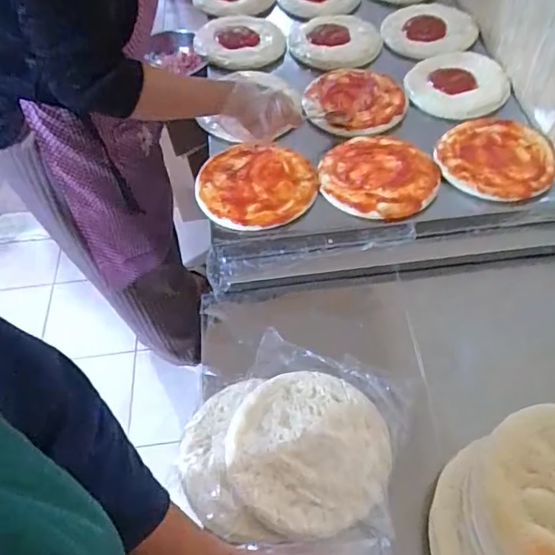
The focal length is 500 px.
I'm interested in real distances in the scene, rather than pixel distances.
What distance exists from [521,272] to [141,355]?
117.2 cm

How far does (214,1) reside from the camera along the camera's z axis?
1.243 m

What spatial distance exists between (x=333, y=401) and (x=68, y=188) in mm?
587

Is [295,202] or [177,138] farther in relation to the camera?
[177,138]

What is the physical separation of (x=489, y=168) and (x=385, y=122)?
220mm

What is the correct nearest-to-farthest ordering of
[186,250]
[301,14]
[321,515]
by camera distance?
[321,515] → [301,14] → [186,250]

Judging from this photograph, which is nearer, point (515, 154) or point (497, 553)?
point (497, 553)

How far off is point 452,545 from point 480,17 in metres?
1.099

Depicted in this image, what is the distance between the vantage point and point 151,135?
0.996m

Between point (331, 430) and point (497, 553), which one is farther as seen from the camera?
point (331, 430)

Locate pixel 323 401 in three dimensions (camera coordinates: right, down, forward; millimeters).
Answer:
(63, 168, 668)

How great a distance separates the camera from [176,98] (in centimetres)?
76.1

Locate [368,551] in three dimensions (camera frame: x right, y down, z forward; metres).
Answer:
(0.103, 0.309, 0.553)

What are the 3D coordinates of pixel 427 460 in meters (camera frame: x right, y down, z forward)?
(0.210, 0.256, 0.680)

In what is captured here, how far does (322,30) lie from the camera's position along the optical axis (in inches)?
44.51

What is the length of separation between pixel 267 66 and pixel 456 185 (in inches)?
20.14

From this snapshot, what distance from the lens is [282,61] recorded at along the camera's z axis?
111.3 centimetres

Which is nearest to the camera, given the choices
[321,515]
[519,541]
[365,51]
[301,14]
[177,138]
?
[519,541]

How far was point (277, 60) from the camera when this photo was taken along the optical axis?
111.9cm

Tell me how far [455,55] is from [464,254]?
49.9 centimetres

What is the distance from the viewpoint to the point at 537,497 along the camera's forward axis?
0.492m

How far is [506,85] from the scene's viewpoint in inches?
38.67

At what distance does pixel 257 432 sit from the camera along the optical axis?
2.106 ft
